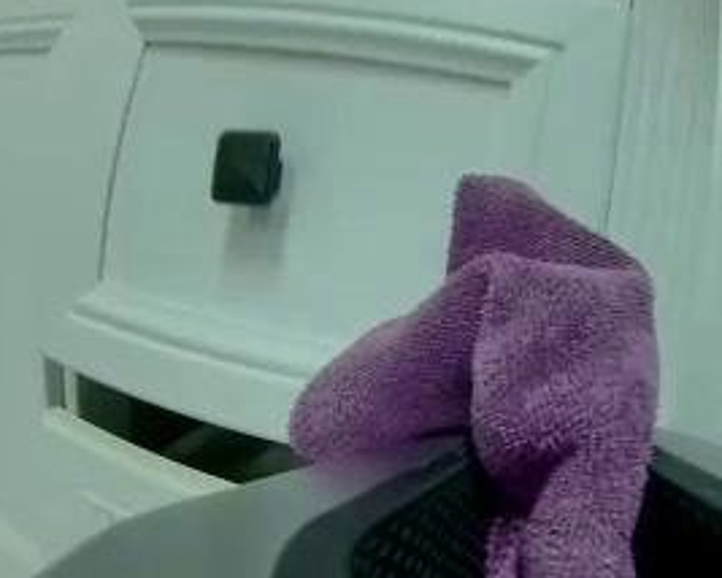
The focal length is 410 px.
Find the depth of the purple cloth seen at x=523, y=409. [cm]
about 7.4 cm
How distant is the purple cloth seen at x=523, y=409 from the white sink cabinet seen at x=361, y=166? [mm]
about 131 mm
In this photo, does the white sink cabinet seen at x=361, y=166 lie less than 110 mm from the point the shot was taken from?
nope
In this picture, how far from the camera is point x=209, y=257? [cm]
about 20.3 cm
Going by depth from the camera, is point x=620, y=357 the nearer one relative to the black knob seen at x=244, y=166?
yep
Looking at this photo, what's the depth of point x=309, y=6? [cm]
about 17.0 cm
